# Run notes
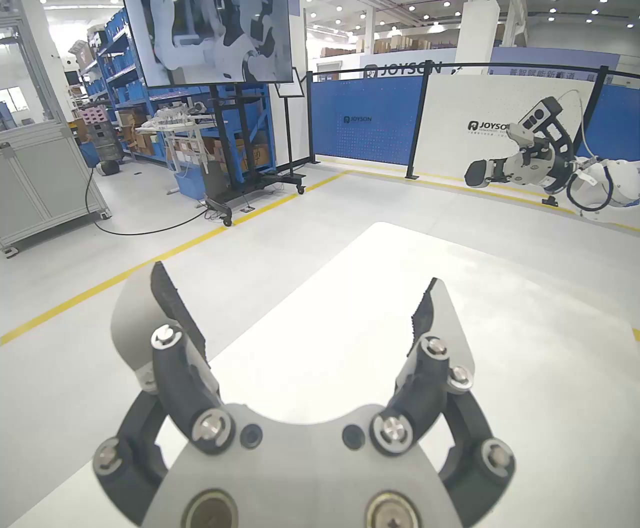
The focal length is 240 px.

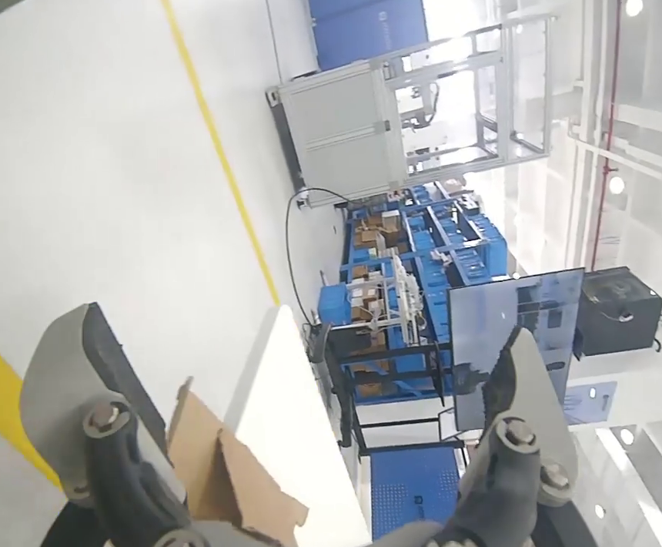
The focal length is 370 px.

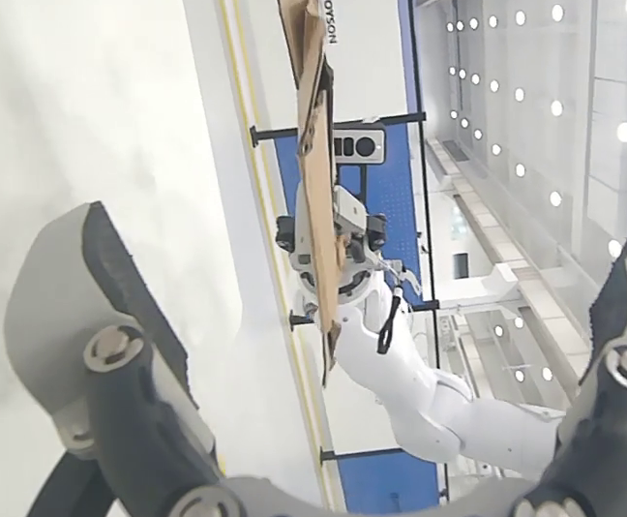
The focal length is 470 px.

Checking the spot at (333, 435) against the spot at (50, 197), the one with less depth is the spot at (50, 197).
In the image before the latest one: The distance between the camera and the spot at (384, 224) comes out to 6.1 meters.
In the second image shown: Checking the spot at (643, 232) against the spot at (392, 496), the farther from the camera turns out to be the spot at (643, 232).
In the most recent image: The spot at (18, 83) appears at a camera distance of 0.3 meters.
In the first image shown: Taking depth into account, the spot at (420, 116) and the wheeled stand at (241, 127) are 1.9 meters apart.
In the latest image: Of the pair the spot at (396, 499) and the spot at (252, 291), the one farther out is the spot at (396, 499).
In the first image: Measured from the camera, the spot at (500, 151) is 2.2 meters away.
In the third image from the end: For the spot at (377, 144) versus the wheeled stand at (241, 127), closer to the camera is the wheeled stand at (241, 127).
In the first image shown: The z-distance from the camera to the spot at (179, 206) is 2.6 meters.
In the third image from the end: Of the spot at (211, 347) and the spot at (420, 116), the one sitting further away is the spot at (420, 116).
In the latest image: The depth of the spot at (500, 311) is 6.8 meters.
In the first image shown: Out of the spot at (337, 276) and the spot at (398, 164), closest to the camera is the spot at (337, 276).
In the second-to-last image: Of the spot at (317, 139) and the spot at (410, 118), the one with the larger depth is the spot at (410, 118).
